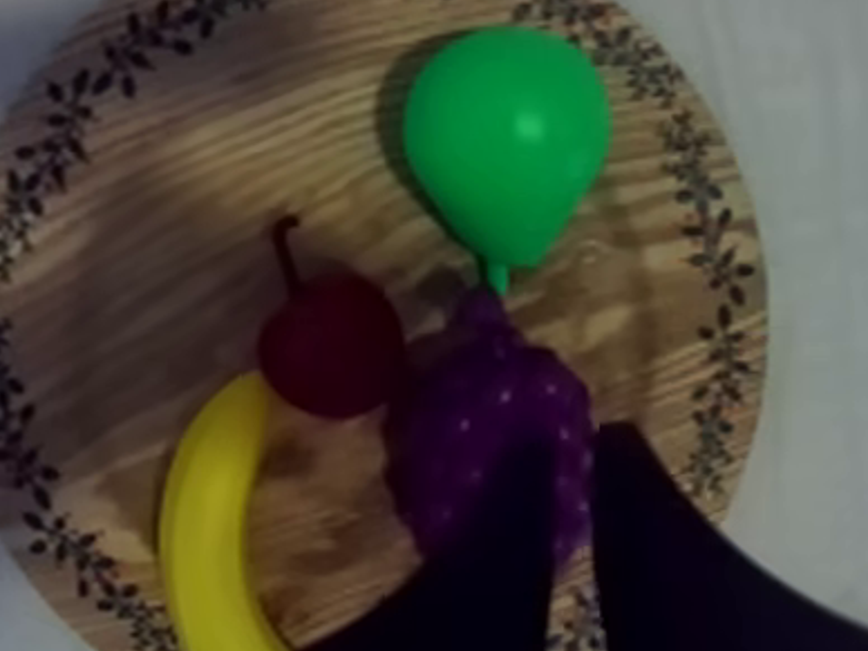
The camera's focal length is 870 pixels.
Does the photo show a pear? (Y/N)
Y.

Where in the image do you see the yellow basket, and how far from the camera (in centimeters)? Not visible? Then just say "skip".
skip

